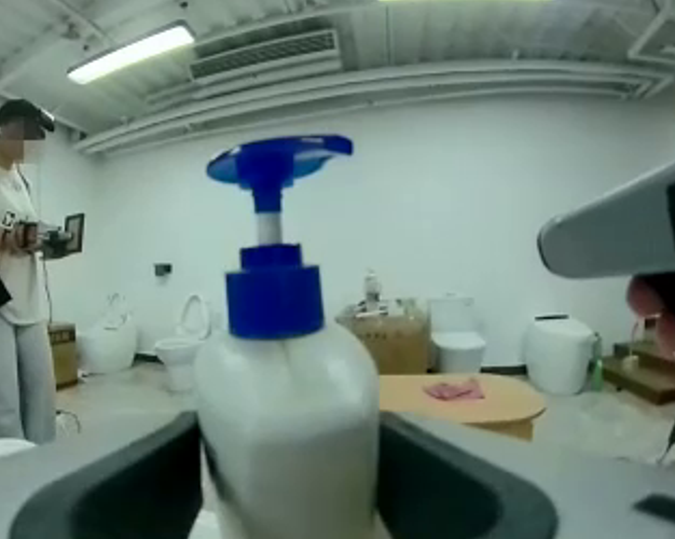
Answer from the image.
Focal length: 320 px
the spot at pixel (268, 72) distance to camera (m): 2.37
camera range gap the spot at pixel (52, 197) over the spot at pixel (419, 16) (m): 0.46
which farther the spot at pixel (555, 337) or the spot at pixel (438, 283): spot at pixel (438, 283)
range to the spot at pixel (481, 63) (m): 2.27
